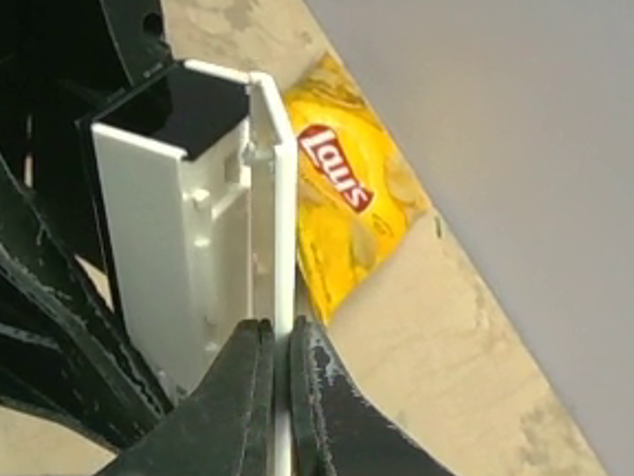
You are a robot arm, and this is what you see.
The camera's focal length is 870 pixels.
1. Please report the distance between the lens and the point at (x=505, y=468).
77.7 cm.
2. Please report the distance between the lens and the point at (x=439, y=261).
81.1 cm.
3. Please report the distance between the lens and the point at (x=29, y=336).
16.9 cm.
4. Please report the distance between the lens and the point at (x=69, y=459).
55.2 cm.
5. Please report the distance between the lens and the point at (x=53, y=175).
20.6 cm.
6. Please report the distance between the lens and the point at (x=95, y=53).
18.0 cm.
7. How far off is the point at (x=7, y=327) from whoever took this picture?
16.8 cm.
